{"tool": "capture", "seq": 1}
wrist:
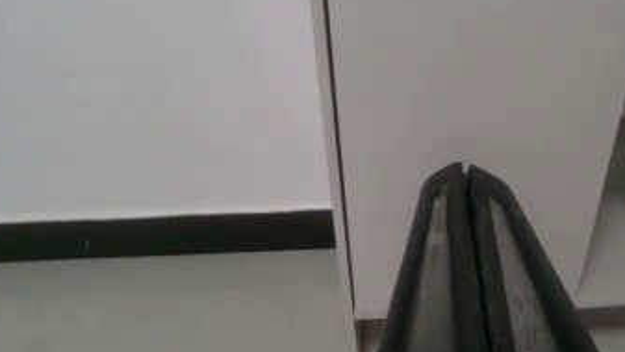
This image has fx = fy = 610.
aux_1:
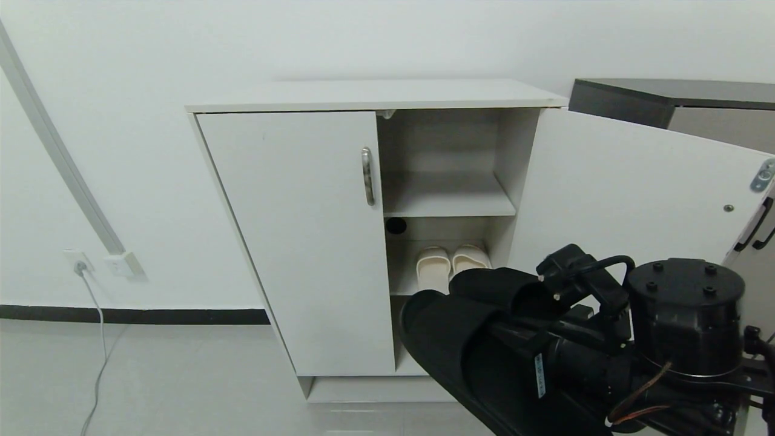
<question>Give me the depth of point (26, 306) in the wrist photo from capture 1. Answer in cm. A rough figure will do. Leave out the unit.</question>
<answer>91</answer>
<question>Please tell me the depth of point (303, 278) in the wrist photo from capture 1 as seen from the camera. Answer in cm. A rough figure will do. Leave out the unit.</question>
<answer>89</answer>
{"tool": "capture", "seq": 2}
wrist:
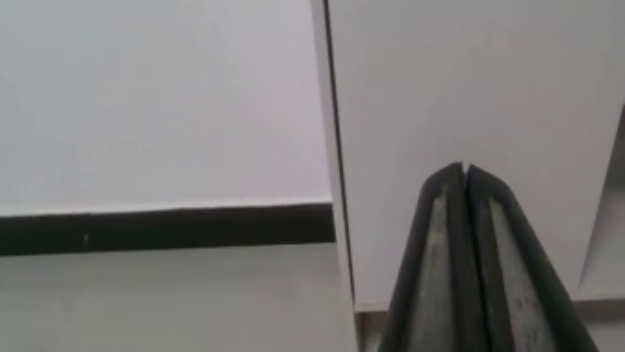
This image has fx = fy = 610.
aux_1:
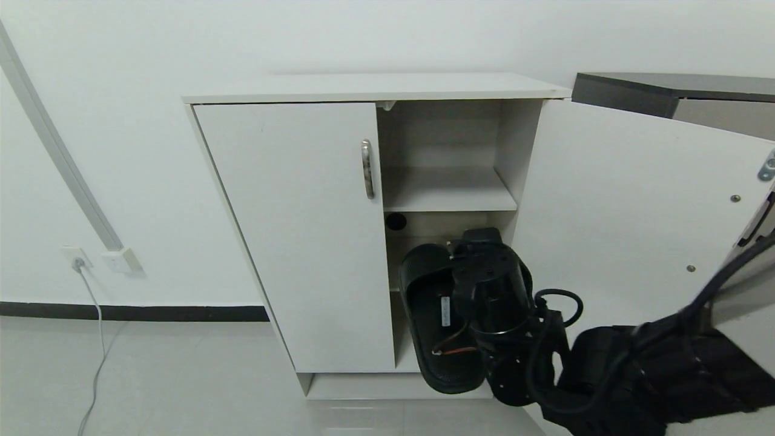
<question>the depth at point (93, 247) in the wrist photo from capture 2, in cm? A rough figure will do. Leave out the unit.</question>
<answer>96</answer>
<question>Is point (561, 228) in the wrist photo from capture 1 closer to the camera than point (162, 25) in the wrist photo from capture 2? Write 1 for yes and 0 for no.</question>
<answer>1</answer>
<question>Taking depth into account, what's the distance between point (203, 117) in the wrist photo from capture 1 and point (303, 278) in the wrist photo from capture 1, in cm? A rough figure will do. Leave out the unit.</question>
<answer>27</answer>
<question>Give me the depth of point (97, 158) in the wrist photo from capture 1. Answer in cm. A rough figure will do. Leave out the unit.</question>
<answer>88</answer>
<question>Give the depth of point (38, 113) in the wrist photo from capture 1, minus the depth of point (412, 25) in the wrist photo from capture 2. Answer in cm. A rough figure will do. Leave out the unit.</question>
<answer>40</answer>
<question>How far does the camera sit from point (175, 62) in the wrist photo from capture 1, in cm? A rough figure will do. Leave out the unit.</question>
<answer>79</answer>
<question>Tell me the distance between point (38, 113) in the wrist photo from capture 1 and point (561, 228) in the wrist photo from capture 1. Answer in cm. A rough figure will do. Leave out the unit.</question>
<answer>66</answer>
